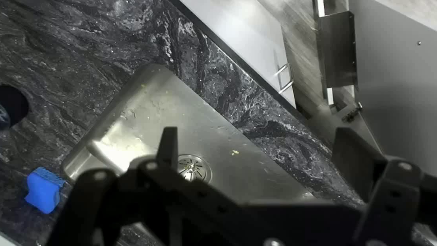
- Can you tell whether the blue sponge @ (x=44, y=190) is broader than 2 inches? (Y/N)
= Y.
- how far apart the door @ (x=406, y=80) and the blue sponge @ (x=44, y=190)
(in inches) A rough figure will do. Just the number.
= 34
